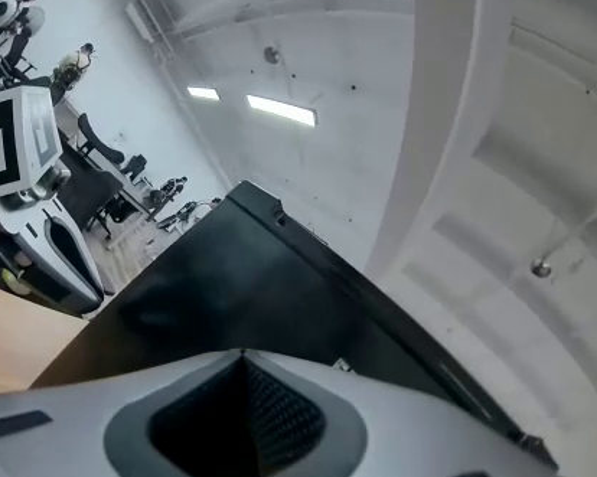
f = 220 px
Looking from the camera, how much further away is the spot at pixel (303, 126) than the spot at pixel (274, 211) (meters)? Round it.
3.8m.
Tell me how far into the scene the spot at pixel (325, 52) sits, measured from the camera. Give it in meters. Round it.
2.5m.
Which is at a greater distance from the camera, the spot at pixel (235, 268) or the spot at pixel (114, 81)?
The spot at pixel (114, 81).
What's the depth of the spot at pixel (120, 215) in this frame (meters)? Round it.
2.5m.
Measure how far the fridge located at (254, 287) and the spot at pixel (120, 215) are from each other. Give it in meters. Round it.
3.5m.
